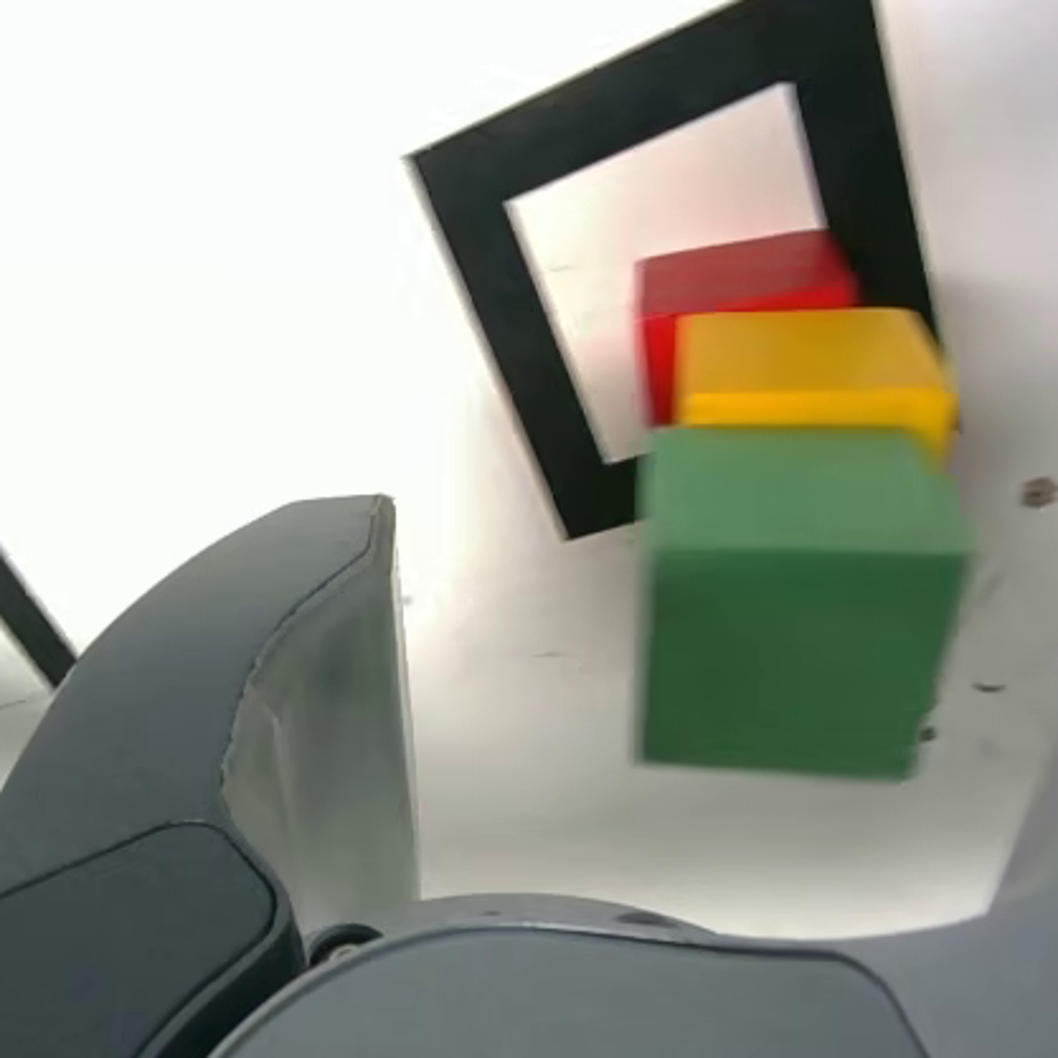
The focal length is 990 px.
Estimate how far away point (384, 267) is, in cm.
24.0
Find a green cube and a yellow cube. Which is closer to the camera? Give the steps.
Green cube: pixel (805, 546), depth ~ 13.0 cm
Yellow cube: pixel (828, 366), depth ~ 16.1 cm
Depths: 13.0 < 16.1
Closer: green cube
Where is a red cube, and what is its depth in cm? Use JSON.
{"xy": [792, 267], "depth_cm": 19.8}
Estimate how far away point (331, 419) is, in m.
0.27
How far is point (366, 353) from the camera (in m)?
0.25
